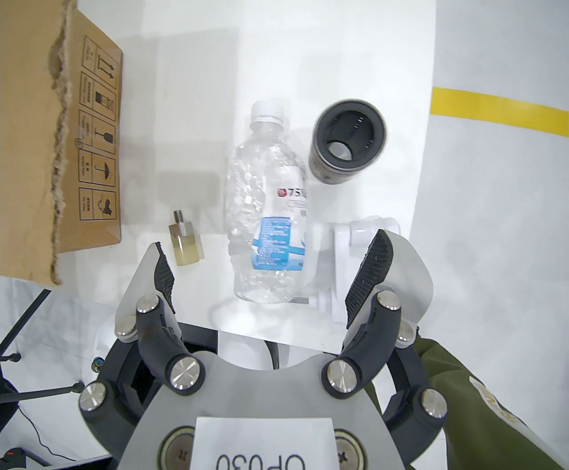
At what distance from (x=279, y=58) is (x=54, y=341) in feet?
5.353

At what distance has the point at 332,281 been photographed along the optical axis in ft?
0.726

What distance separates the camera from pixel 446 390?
424 millimetres

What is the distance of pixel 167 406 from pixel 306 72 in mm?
271

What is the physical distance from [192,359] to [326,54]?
275mm

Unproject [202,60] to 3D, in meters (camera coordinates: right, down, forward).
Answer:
(-0.072, -0.194, 0.228)

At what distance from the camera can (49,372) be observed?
1.120 metres

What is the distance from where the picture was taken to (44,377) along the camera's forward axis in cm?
113.4

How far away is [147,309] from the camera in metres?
0.079

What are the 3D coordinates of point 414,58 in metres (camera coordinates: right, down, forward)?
(0.148, -0.174, 0.189)

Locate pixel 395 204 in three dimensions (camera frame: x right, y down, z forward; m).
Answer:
(0.127, -0.029, 0.205)

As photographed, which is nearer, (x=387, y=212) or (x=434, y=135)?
(x=387, y=212)

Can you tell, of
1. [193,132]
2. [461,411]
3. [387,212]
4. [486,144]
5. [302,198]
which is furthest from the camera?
[486,144]

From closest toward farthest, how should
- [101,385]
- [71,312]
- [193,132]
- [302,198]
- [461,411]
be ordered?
[101,385] → [302,198] → [193,132] → [461,411] → [71,312]

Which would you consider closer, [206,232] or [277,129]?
[277,129]

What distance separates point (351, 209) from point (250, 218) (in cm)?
10.4

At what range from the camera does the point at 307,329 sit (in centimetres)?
23.4

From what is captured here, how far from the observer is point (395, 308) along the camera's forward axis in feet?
0.240

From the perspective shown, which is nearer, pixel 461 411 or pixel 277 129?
pixel 277 129

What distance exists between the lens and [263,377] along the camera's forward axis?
0.060 metres

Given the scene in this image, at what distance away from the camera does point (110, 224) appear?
246 mm

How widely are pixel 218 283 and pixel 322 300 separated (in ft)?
0.387

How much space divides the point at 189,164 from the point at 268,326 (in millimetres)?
205
